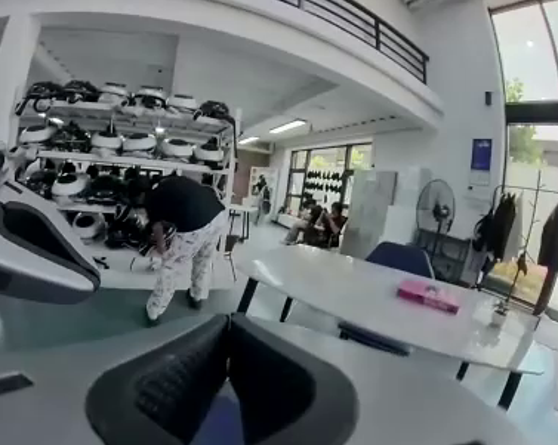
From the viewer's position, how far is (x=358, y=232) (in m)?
4.739

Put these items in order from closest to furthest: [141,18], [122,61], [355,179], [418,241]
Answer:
1. [141,18]
2. [122,61]
3. [418,241]
4. [355,179]

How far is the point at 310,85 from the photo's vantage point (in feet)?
10.927

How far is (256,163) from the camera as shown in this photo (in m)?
6.677

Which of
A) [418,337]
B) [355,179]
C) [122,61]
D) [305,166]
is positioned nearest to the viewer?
[418,337]

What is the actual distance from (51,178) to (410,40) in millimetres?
5774

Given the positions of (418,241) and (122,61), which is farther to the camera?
(418,241)

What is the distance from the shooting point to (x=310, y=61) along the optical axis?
214.7 centimetres

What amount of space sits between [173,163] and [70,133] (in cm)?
104.1

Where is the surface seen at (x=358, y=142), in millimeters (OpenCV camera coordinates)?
(2114, -2019, 5581)

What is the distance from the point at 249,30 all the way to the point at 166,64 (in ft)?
5.703

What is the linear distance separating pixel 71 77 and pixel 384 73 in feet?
17.188

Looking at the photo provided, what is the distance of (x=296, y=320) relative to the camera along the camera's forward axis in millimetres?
1962

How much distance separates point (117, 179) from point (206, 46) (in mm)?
2044

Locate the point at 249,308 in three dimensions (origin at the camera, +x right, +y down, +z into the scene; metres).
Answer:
(-0.258, 0.807, 2.030)

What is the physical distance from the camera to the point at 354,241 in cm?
480.0

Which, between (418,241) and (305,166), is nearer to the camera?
(418,241)

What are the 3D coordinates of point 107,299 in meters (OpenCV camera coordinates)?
(-1.469, 0.719, 1.565)

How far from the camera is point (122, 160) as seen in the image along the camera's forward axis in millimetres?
1596

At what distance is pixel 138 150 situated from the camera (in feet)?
5.581

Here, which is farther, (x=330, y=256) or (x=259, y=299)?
(x=259, y=299)

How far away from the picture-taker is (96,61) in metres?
2.204

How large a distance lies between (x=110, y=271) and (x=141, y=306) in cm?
131.2
